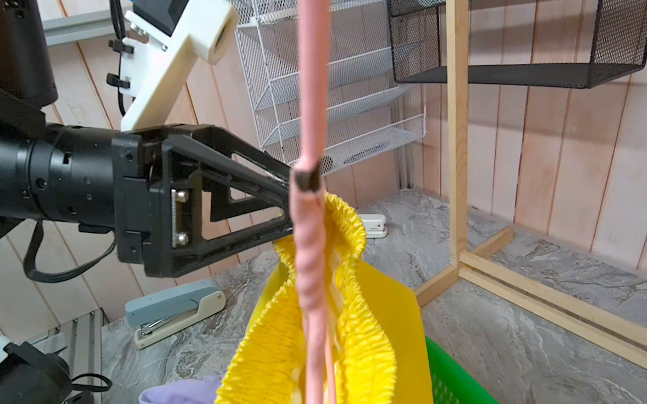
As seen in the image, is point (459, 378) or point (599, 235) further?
point (599, 235)

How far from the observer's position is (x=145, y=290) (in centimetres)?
71.1

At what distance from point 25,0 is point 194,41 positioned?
7.8cm

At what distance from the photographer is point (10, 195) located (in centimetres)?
20.1

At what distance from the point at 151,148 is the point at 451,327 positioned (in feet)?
1.43

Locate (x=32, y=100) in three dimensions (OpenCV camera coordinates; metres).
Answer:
(-0.150, -0.048, 0.191)

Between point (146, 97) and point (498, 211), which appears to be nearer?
point (146, 97)

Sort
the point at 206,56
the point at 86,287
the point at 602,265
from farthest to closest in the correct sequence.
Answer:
the point at 86,287 > the point at 602,265 > the point at 206,56

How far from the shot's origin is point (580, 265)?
55.4 centimetres

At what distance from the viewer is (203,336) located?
0.56m

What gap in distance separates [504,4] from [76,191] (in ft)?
2.21

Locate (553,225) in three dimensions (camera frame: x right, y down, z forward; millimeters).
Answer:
(400, 41, 650)

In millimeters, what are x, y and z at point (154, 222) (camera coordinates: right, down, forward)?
(-87, 10, 186)

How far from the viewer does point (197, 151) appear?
183mm

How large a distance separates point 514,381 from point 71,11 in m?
0.76

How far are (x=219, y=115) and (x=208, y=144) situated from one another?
52.3 centimetres

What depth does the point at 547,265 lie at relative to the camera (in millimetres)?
567

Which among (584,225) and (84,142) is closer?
(84,142)

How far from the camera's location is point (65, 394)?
14.51 inches

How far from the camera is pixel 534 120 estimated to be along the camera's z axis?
25.06 inches

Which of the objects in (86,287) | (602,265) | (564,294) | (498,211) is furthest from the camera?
(498,211)

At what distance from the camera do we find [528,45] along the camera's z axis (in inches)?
24.09

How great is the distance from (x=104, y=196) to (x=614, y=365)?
1.692 ft
